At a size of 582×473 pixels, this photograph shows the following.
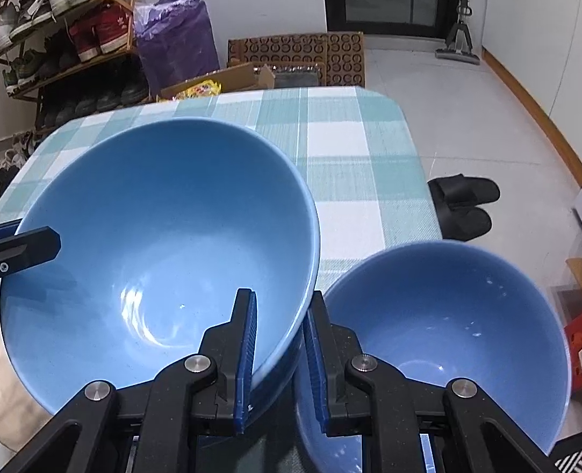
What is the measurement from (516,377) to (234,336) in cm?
20.4

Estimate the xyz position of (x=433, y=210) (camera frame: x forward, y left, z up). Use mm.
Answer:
(328, -152, 26)

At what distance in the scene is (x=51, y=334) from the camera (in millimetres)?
140

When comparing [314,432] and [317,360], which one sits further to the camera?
[314,432]

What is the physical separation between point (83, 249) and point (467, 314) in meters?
0.269

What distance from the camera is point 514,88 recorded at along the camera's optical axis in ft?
4.111

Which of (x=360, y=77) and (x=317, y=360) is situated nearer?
(x=317, y=360)

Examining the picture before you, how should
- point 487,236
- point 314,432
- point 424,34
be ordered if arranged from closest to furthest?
1. point 314,432
2. point 487,236
3. point 424,34

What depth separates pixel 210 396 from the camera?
0.072m

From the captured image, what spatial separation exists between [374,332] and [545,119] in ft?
4.749

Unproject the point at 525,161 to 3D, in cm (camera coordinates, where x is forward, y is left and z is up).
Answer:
(99.2, -89.4, 26.8)

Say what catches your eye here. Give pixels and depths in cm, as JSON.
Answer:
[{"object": "large blue bowl", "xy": [166, 235], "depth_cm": 21.3}, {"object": "smaller blue bowl", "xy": [451, 332], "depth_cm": 22.3}]

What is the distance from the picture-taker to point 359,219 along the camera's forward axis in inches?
13.02

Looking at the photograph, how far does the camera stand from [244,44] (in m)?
1.035

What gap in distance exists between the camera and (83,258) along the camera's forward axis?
0.597ft

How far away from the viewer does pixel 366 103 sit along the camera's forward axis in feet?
1.517

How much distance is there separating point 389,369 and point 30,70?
4.736 feet

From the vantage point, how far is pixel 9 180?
1.098 metres
